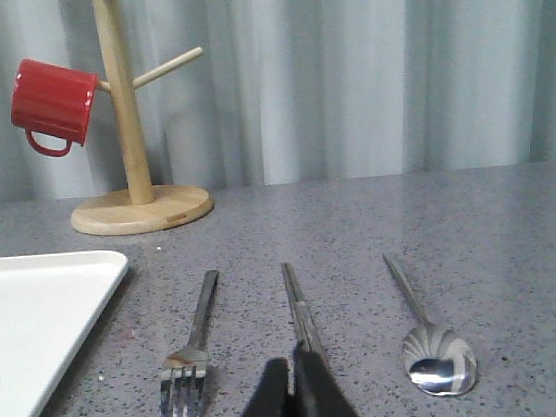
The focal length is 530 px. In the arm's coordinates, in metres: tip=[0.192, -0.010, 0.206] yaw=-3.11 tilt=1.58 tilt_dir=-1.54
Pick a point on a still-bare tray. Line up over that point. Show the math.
Still-bare tray: at (16, 328)
Where the gripper would land: below the picture
Gap right in the picture ≈ -0.194 m
Gap up in the picture ≈ 0.221 m
Picture right, in the arm's axes = (cos(yaw), sin(yaw)) = (cos(-3.11), sin(-3.11)) = (-1.000, -0.032)
Picture up, in the arm's axes = (-sin(yaw), cos(yaw)) = (0.032, -1.000)
Move = gap right · picture right + gap up · picture up = -0.194 · (-1.000, -0.032) + 0.221 · (0.032, -1.000) = (0.201, -0.215) m
Target = tip + move = (0.192, -0.010) + (0.201, -0.215) = (0.393, -0.225) m
Distance to move = √(0.201² + (-0.215)²) = 0.294 m
Already lined up (within 0.02 m)? 0.294 ≥ 0.02, so no
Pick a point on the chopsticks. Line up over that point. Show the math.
Chopsticks: at (298, 310)
Where the gripper would land: below the picture
Gap right in the picture ≈ -0.006 m
Gap up in the picture ≈ 0.223 m
Picture right, in the arm's axes = (cos(yaw), sin(yaw)) = (cos(-3.11), sin(-3.11)) = (-1.000, -0.032)
Picture up, in the arm's axes = (-sin(yaw), cos(yaw)) = (0.032, -1.000)
Move = gap right · picture right + gap up · picture up = -0.006 · (-1.000, -0.032) + 0.223 · (0.032, -1.000) = (0.013, -0.223) m
Target = tip + move = (0.192, -0.010) + (0.013, -0.223) = (0.205, -0.233) m
Distance to move = √(0.013² + (-0.223)²) = 0.223 m
Already lined up (within 0.02 m)? 0.223 ≥ 0.02, so no
